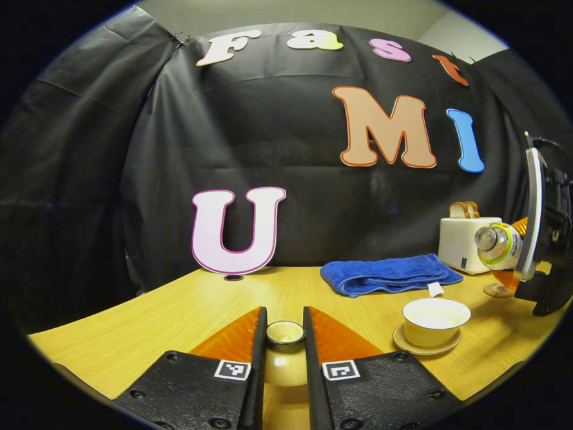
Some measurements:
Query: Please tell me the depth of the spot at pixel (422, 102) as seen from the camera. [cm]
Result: 53 centimeters
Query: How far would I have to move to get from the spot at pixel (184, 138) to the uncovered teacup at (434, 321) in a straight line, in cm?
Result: 83 centimeters
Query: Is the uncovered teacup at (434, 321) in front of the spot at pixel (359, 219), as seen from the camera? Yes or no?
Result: Yes
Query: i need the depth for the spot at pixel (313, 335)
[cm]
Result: 10 centimeters
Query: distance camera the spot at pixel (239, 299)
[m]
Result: 0.38 meters
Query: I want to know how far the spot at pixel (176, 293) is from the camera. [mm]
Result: 378 millimeters
